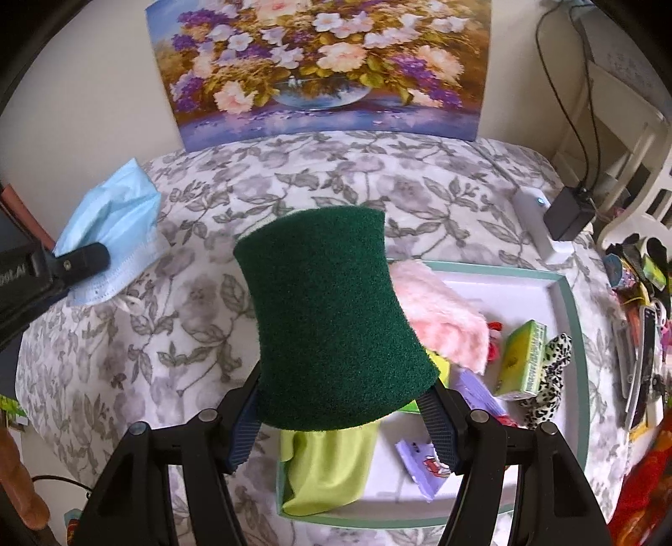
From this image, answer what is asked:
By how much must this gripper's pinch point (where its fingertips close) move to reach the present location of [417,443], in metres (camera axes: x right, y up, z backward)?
(0.056, -0.073, -0.034)

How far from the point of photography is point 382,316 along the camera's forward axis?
0.328ft

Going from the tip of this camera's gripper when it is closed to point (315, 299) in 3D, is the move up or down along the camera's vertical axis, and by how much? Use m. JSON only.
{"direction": "up", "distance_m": 0.035}

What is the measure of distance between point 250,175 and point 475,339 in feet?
1.246

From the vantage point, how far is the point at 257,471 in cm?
18.6

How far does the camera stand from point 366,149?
36.9cm

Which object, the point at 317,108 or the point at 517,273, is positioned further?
the point at 317,108

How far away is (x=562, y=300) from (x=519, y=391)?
0.149 metres

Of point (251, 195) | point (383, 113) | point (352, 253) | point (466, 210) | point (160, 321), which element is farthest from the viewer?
point (383, 113)

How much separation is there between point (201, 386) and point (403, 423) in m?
0.197

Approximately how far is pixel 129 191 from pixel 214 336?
0.177m

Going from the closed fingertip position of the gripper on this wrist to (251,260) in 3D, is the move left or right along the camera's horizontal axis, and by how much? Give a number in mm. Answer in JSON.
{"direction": "left", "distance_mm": 41}

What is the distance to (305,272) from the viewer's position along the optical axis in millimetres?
103

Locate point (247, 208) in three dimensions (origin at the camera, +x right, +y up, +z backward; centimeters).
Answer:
(-12.7, 11.9, -32.5)

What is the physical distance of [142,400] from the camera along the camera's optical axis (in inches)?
8.49

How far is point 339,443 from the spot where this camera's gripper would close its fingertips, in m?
0.096

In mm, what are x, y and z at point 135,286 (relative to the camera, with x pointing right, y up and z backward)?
(-295, 14, -287)

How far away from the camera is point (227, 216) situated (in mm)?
322

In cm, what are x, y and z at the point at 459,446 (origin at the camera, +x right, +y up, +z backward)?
(3.7, -4.7, -6.5)

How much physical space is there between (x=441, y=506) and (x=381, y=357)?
19.0cm

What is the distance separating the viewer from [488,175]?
0.326 metres

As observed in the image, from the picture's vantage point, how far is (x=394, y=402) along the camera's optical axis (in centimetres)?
8.8

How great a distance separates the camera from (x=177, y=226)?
326mm

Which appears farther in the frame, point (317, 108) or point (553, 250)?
point (317, 108)

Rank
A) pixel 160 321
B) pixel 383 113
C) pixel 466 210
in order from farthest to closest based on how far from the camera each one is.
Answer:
1. pixel 383 113
2. pixel 466 210
3. pixel 160 321

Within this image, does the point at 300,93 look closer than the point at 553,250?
No

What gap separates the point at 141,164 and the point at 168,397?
2.018 feet
